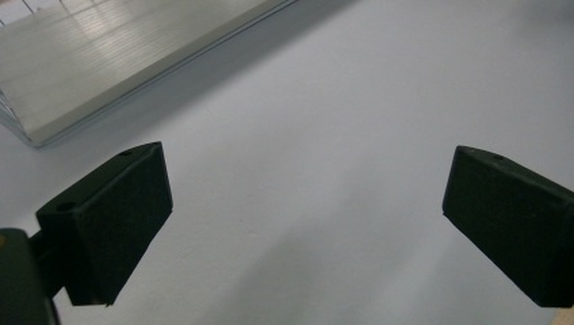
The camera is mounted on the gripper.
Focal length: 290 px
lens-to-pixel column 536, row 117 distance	191 millimeters.
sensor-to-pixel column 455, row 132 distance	187 millimeters.
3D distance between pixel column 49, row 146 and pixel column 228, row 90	126 millimeters.
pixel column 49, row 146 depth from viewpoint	197 millimeters.
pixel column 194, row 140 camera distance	193 millimeters.
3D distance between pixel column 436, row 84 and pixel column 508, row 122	52 millimeters.
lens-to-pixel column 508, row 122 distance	189 millimeters.
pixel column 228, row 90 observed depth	218 millimeters.
